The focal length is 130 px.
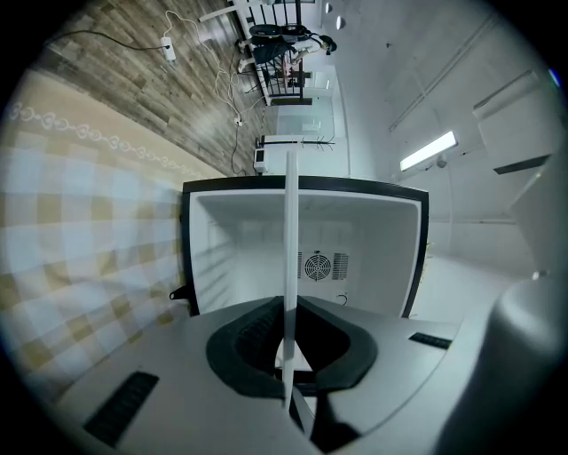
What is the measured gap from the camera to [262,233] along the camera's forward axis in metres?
0.301

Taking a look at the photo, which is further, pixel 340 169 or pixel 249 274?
pixel 340 169

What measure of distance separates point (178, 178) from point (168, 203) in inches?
2.16

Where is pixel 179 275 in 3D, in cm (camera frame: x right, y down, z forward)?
(-20.9, 9.3, 21.5)

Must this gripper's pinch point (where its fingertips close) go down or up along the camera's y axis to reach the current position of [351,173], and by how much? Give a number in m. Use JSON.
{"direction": "up", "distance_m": 1.331}

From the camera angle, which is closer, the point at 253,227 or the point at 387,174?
the point at 253,227

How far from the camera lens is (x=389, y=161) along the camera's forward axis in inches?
108.47

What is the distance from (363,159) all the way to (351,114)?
1.357 m

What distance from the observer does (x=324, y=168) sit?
2866 mm

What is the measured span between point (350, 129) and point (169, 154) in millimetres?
3938

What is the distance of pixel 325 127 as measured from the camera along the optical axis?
280.6cm

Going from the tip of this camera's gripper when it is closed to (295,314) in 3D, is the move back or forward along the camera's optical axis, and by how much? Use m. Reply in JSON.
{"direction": "back", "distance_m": 0.026}

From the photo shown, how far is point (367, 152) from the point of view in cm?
278.9

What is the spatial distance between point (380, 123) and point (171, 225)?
470.9 cm

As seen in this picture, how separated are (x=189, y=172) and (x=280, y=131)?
11.357ft

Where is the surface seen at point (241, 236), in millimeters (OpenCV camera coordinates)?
(-104, 21, 306)

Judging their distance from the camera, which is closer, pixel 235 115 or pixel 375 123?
pixel 235 115

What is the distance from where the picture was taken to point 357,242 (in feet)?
0.963

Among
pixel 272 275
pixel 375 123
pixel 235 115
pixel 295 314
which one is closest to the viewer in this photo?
pixel 295 314

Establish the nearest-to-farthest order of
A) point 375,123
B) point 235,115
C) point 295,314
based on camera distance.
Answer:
point 295,314, point 235,115, point 375,123

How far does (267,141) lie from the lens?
2.862 meters

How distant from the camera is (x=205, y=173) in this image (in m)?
0.288

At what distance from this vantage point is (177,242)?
0.704ft

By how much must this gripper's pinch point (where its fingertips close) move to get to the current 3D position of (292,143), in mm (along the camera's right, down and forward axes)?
(143, -2028, 2727)

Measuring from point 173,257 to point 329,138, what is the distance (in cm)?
365.7

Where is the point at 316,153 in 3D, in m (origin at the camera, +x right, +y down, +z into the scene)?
(0.706, -1.730, 2.841)

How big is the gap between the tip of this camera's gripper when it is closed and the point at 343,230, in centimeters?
22.4
